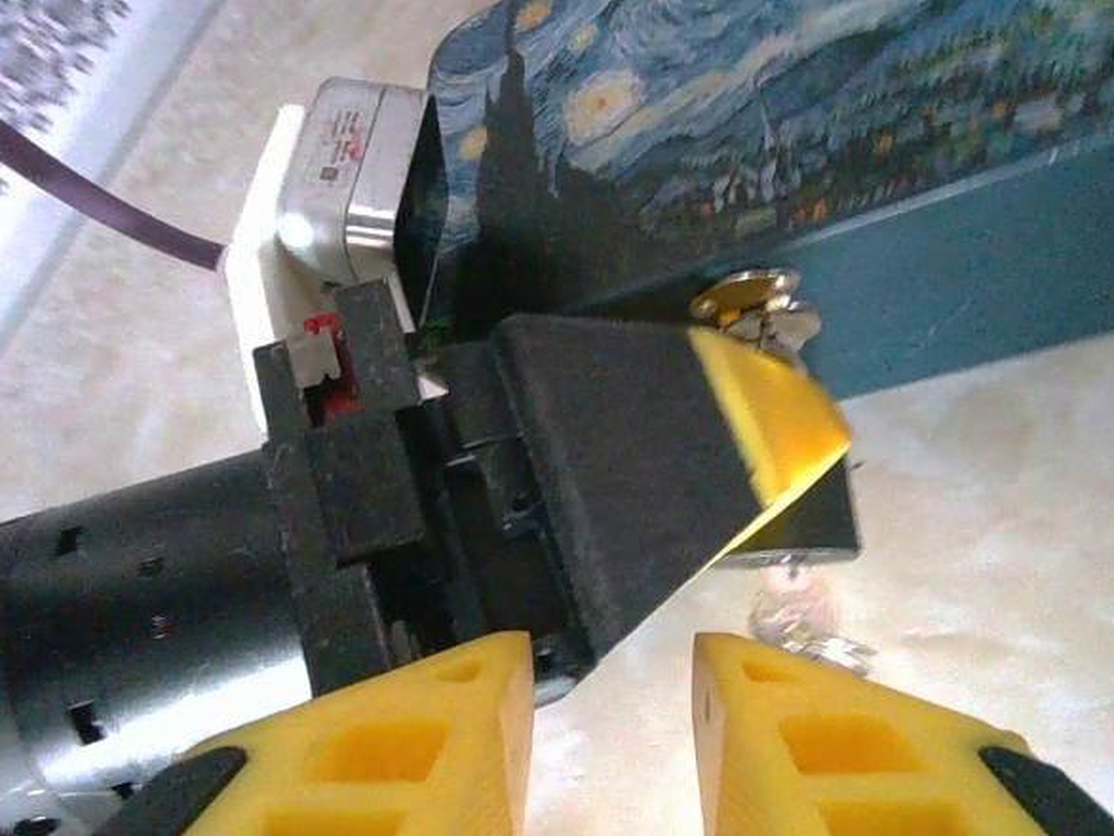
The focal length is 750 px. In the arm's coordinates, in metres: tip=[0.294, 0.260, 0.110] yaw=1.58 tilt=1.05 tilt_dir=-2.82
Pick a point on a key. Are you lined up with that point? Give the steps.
Key: at (808, 626)
Spot straight below the gripper: (816, 736)
Gap right in the image ≈ 0.002 m
Gap up in the image ≈ 0.024 m
Image right, in the arm's axes = (cos(yaw), sin(yaw)) = (cos(1.58), sin(1.58)) = (-0.009, 1.000)
Image up, in the arm's axes = (-sin(yaw), cos(yaw)) = (-1.000, -0.009)
Move = gap right * image right + gap up * image up = 0.002 * (-0.009, 1.000) + 0.024 * (-1.000, -0.009) = (-0.024, 0.002) m
Target = tip + move = (0.294, 0.260) + (-0.024, 0.002) = (0.270, 0.262) m
Length of the move = sqrt((-0.024)^2 + 0.002^2) = 0.024 m
Lined up (within 0.02 m)? 0.024 >= 0.02, so no
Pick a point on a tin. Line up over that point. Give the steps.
Tin: at (894, 95)
Spot straight below the gripper: (816, 736)
Gap right in the image ≈ 0.050 m
Gap up in the image ≈ 0.103 m
Image right, in the arm's axes = (cos(yaw), sin(yaw)) = (cos(1.58), sin(1.58)) = (-0.009, 1.000)
Image up, in the arm's axes = (-sin(yaw), cos(yaw)) = (-1.000, -0.009)
Move = gap right * image right + gap up * image up = 0.050 * (-0.009, 1.000) + 0.103 * (-1.000, -0.009) = (-0.103, 0.049) m
Target = tip + move = (0.294, 0.260) + (-0.103, 0.049) = (0.191, 0.309) m
Length of the move = sqrt((-0.103)^2 + 0.049^2) = 0.114 m
Lined up before moving (within 0.02 m)? 0.114 >= 0.02, so no
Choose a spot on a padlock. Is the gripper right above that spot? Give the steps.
Padlock: at (765, 301)
Spot straight below the gripper: (816, 736)
Gap right in the image ≈ 0.017 m (measured parallel to the ground, though from here the point appears left of the landing spot)
Gap up in the image ≈ 0.075 m
Image right, in the arm's axes = (cos(yaw), sin(yaw)) = (cos(1.58), sin(1.58)) = (-0.009, 1.000)
Image up, in the arm's axes = (-sin(yaw), cos(yaw)) = (-1.000, -0.009)
Move = gap right * image right + gap up * image up = 0.017 * (-0.009, 1.000) + 0.075 * (-1.000, -0.009) = (-0.075, 0.016) m
Target = tip + move = (0.294, 0.260) + (-0.075, 0.016) = (0.219, 0.276) m
Length of the move = sqrt((-0.075)^2 + 0.016^2) = 0.077 m
Lined up (within 0.02 m)? 0.077 >= 0.02, so no
